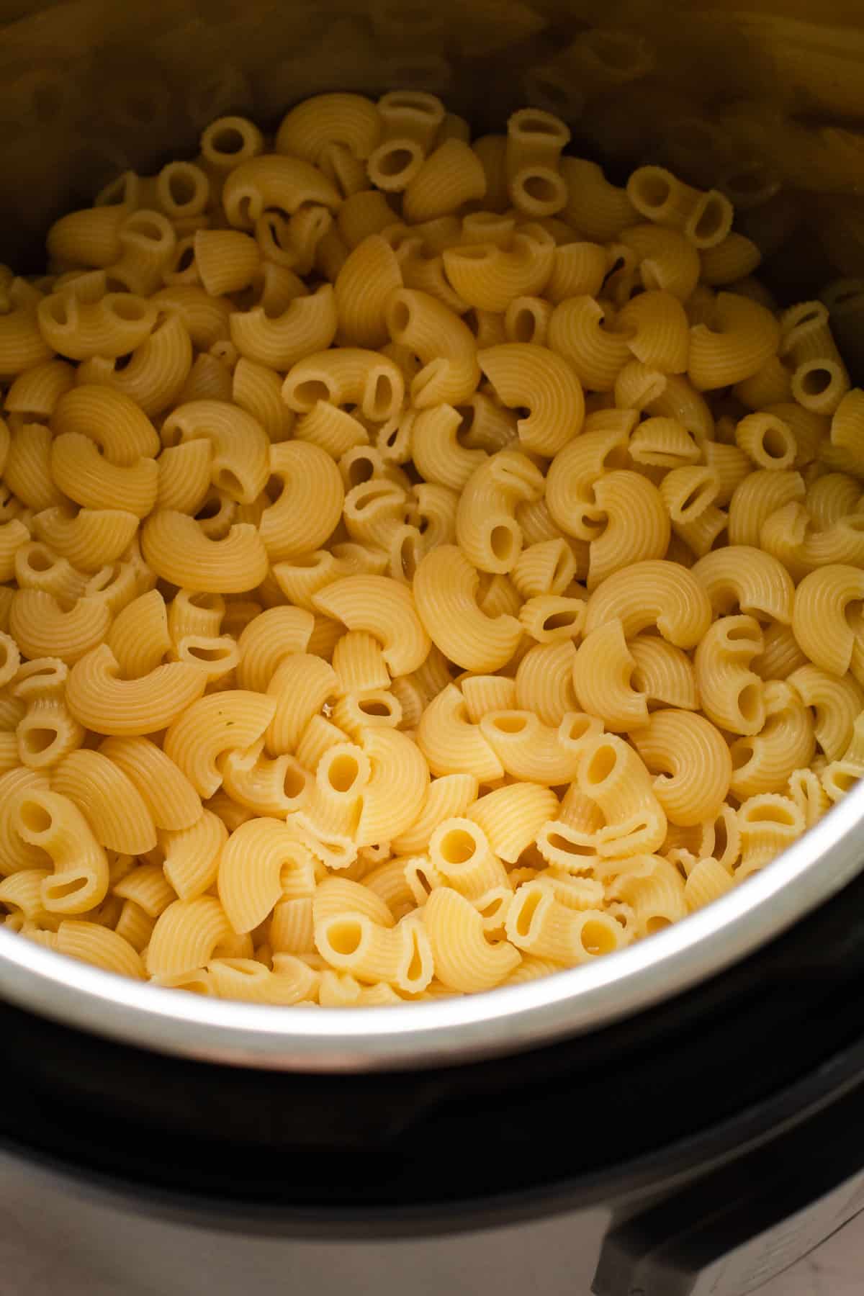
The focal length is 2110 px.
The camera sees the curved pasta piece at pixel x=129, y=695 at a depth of 42.1 centimeters.
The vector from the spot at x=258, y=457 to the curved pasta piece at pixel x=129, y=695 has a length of 6.2 centimeters.
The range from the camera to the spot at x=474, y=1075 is 31.2 centimeters.
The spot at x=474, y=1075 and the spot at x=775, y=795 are 13.0 centimeters apart.
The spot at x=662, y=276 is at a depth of 46.1 centimeters.
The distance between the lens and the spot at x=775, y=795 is 42.1 centimeters.
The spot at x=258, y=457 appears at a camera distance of 44.9 centimeters.
